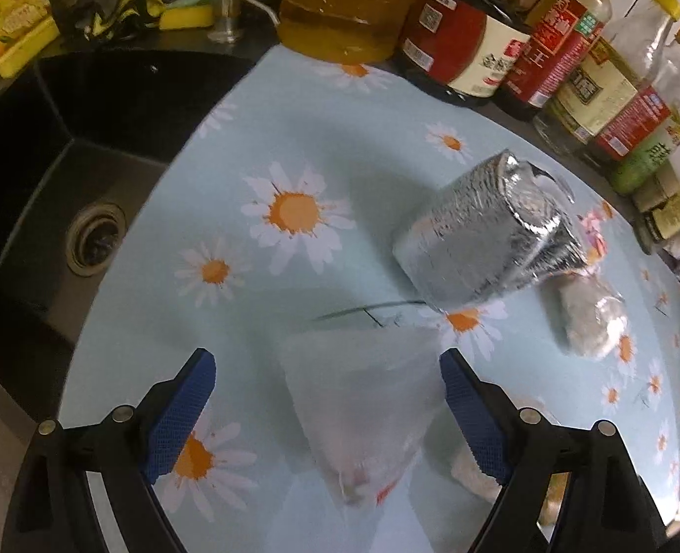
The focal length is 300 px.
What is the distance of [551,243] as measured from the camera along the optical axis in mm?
97

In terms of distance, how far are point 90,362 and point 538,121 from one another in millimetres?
413

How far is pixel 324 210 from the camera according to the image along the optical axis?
163mm

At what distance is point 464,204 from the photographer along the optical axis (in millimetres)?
106

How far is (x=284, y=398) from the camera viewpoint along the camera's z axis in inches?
5.04

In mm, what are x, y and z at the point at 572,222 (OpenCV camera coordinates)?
(93, -21, 95)

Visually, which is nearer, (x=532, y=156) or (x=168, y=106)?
(x=532, y=156)

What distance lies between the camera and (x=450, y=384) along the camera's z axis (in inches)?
4.02

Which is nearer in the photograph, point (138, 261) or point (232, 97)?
point (138, 261)

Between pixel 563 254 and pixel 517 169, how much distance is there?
0.131ft

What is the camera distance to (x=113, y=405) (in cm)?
10.7

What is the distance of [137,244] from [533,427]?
18.3 centimetres

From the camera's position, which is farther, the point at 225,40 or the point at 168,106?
the point at 168,106

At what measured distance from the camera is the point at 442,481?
0.413ft

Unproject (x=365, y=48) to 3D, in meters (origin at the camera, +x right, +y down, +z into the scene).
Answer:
(0.024, -0.195, 0.208)

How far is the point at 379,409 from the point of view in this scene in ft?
0.432

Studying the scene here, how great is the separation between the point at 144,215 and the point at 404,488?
0.196 meters
